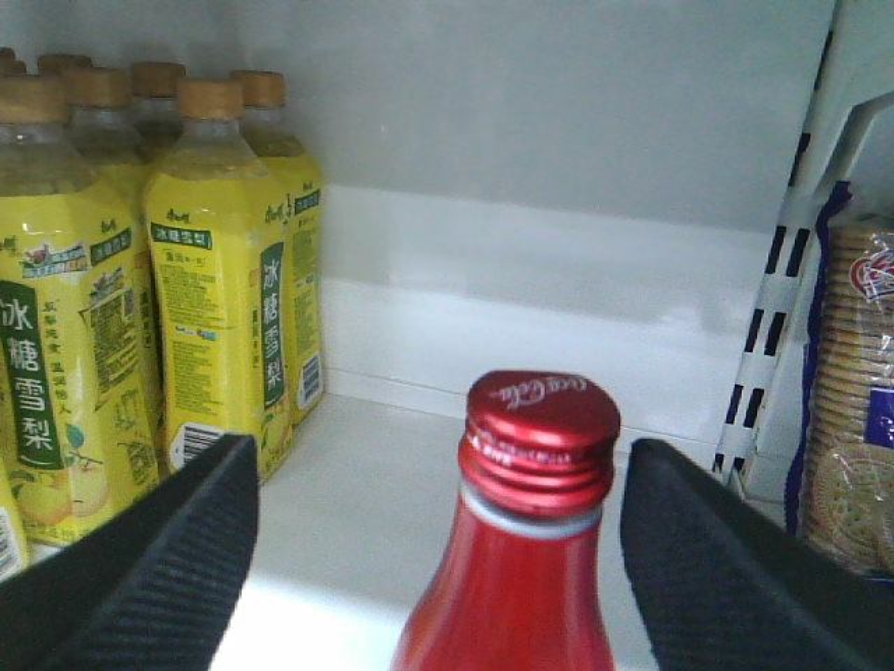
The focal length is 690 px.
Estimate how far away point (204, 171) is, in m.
0.327
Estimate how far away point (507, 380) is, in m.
0.128
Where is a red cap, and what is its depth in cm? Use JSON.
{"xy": [541, 429], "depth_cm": 11.4}
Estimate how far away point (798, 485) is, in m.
0.343
